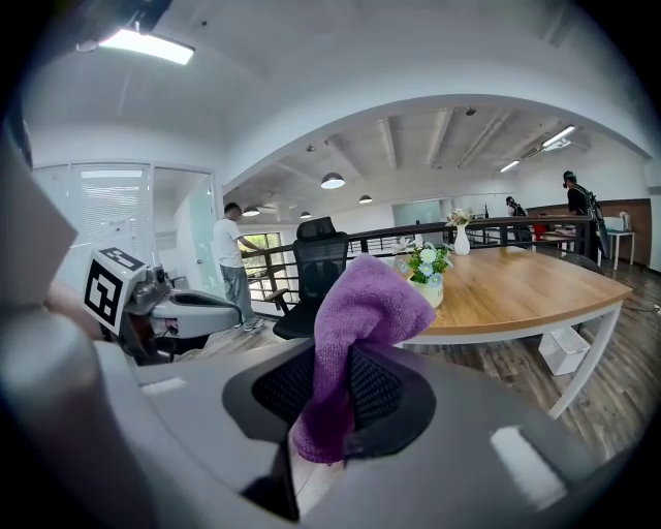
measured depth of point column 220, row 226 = 159.2 cm
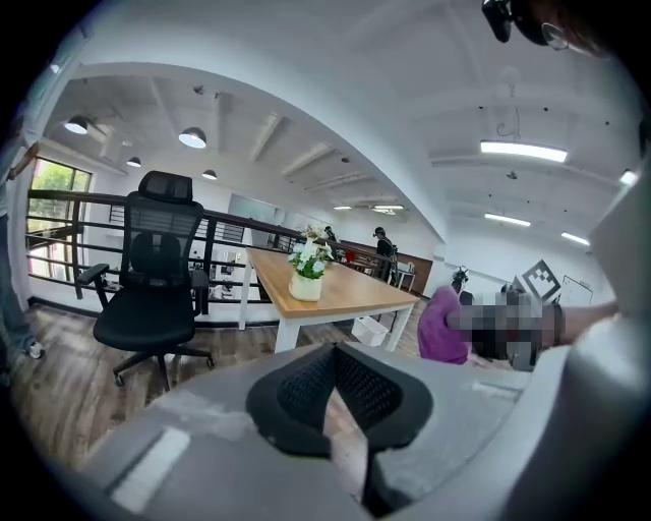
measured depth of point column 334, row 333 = 163.7 cm
